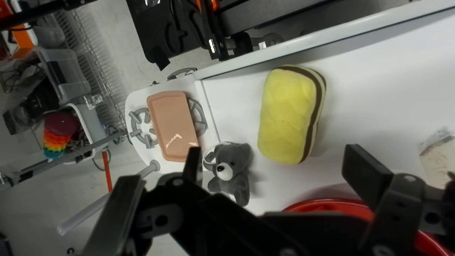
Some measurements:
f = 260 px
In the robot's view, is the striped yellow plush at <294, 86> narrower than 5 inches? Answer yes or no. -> yes
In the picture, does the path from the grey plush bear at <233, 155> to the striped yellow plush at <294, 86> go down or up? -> up
